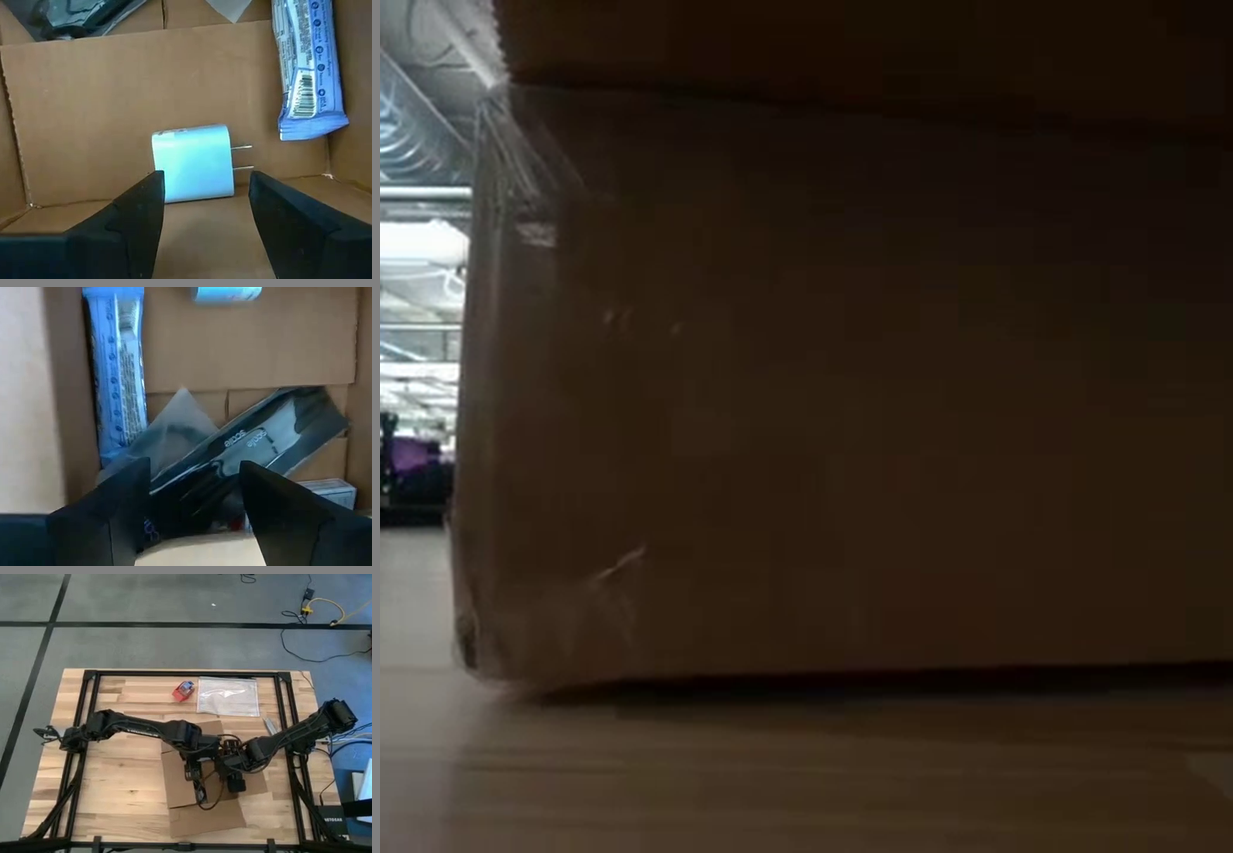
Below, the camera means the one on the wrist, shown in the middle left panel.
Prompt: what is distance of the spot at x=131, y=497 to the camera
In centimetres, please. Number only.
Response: 7.2

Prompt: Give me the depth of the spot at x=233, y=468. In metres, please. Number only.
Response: 0.178

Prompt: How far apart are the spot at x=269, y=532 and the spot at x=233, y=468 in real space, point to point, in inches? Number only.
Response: 4.0

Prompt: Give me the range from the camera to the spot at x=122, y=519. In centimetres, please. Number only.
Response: 6.3

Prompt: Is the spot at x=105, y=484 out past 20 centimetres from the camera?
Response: No.

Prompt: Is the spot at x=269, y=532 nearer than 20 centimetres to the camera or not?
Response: Yes.

